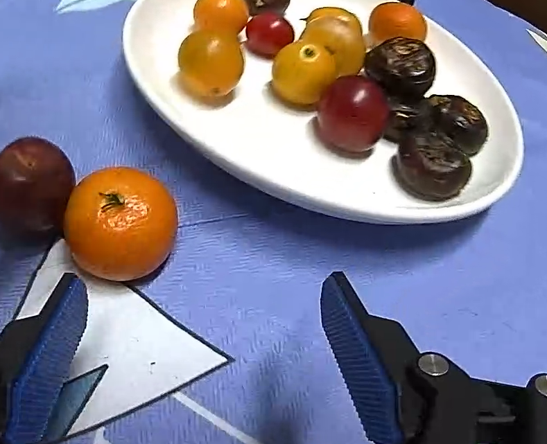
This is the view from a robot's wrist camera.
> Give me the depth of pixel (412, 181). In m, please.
Close to 0.205 m.
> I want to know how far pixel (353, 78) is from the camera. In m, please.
Approximately 0.206 m.
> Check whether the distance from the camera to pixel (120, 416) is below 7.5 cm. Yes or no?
No.
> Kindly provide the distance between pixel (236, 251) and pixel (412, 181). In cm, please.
~9.4 cm
